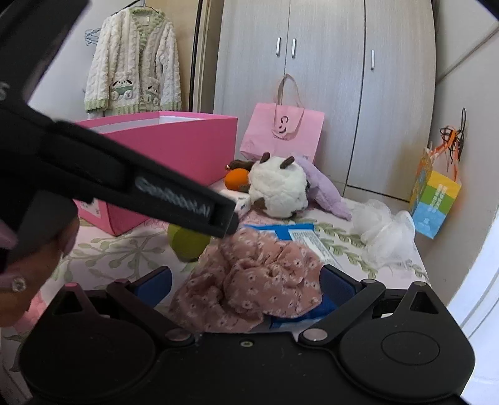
Question: In image pixel coordinates, with x growing rightward, does the pink tote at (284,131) have a larger x value than the green soft ball at (187,244)?
Answer: yes

Question: Filling the blank in 'the green soft ball at (187,244) is to the ___ of the white plush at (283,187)', which word makes it false, right or left?
Answer: right

Question: If someone said the pink tote is nearer the camera than the white plush, would they be wrong or right?
Answer: wrong

